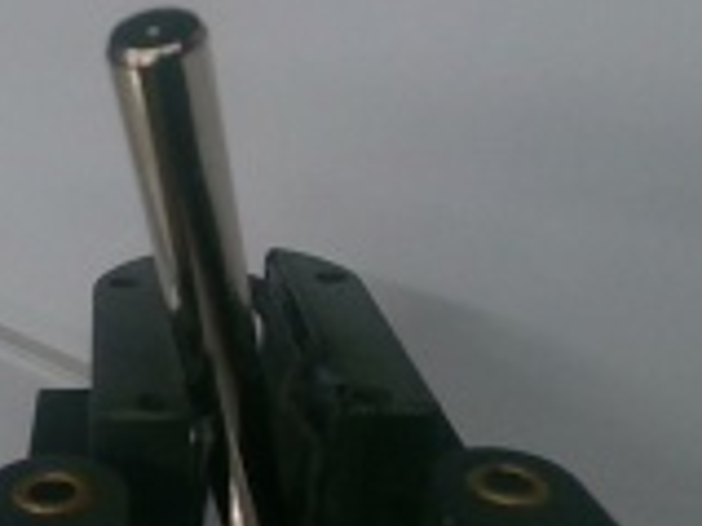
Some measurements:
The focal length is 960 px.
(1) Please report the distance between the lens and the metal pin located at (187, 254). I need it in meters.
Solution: ~0.067 meters.
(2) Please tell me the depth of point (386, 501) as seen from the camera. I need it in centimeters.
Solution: ~7.3 centimeters.
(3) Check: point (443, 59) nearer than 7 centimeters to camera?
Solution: No.
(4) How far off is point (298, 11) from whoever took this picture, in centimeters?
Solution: ~15.1 centimeters.
